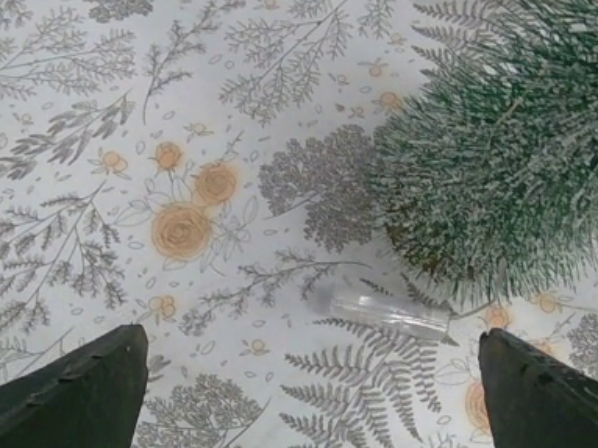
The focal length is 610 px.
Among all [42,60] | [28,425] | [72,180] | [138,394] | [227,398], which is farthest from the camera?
[42,60]

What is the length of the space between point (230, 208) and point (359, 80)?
137 mm

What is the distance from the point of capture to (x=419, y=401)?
0.386 m

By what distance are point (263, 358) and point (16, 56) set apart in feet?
0.917

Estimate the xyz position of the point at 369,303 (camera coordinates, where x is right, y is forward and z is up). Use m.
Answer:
(0.047, 0.404, -0.054)

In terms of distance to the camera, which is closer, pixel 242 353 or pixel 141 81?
pixel 242 353

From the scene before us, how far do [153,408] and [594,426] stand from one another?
333mm

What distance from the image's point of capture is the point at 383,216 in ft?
1.388

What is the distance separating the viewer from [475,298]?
40.9cm

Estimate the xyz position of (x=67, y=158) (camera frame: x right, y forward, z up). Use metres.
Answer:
(-0.159, 0.426, 0.045)

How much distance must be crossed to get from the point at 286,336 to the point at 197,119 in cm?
16.7

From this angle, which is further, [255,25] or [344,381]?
[255,25]

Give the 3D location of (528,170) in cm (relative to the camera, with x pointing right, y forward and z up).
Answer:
(9.4, 24.8, 2.2)

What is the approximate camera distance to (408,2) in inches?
18.88

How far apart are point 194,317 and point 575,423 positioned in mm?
327

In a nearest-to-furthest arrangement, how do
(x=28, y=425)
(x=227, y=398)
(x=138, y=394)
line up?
(x=28, y=425) < (x=138, y=394) < (x=227, y=398)

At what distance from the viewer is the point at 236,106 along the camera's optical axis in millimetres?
444

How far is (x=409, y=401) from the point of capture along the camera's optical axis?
385 millimetres

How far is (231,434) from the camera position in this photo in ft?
1.228

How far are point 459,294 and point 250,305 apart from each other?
14.2 cm

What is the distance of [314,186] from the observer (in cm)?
42.8

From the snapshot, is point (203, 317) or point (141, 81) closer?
point (203, 317)

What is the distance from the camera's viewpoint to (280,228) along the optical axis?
0.418 meters
